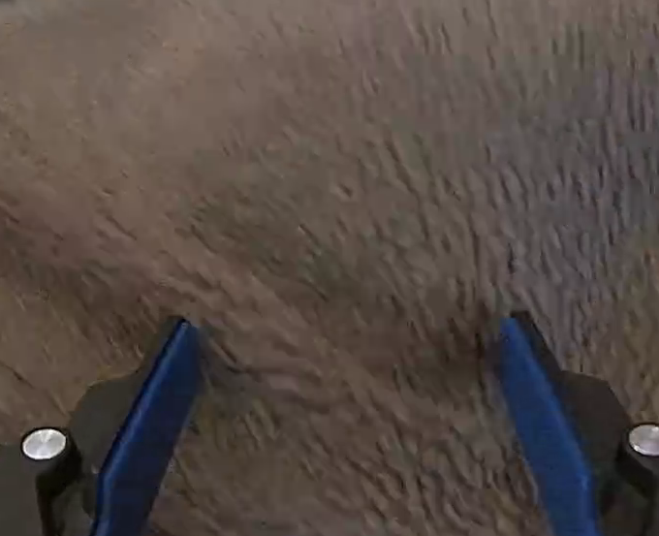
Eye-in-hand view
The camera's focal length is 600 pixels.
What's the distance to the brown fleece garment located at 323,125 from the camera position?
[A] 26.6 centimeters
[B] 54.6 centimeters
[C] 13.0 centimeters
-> [C] 13.0 centimeters
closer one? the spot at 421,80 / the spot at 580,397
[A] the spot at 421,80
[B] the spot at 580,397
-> [B] the spot at 580,397
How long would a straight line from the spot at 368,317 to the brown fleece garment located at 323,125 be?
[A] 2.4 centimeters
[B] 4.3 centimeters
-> [B] 4.3 centimeters
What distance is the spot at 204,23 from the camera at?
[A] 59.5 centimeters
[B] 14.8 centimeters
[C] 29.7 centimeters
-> [B] 14.8 centimeters
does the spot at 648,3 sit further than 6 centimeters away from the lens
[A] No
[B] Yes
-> [B] Yes
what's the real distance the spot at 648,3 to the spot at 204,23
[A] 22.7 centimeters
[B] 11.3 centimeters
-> [B] 11.3 centimeters
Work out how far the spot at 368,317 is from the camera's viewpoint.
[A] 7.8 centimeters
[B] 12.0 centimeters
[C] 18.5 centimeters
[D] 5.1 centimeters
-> [B] 12.0 centimeters
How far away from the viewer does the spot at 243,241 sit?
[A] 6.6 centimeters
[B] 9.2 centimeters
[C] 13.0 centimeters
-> [C] 13.0 centimeters
